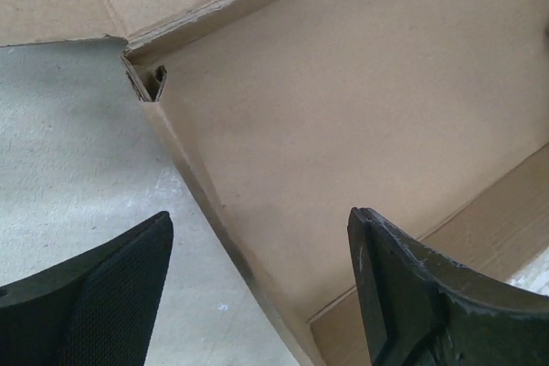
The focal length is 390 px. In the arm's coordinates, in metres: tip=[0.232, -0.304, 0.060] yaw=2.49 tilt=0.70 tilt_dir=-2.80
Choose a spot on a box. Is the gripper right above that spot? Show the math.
Box: pixel (363, 82)
Going straight down, the gripper lands at: (228, 176)
Offset right in the image ≈ 0.074 m
Offset up in the image ≈ 0.043 m
Image right, in the arm's axes = (cos(yaw), sin(yaw)) = (cos(2.49), sin(2.49)) = (-0.795, 0.606)
Image up, in the arm's axes = (-sin(yaw), cos(yaw)) = (-0.606, -0.795)
Move = offset right × image right + offset up × image up = 0.074 × (-0.795, 0.606) + 0.043 × (-0.606, -0.795) = (-0.085, 0.011) m
Target = tip + move = (0.232, -0.304) + (-0.085, 0.011) = (0.147, -0.293) m
Length of the move = √((-0.085)² + 0.011²) = 0.086 m
Lined up (within 0.02 m)? 0.086 ≥ 0.02, so no
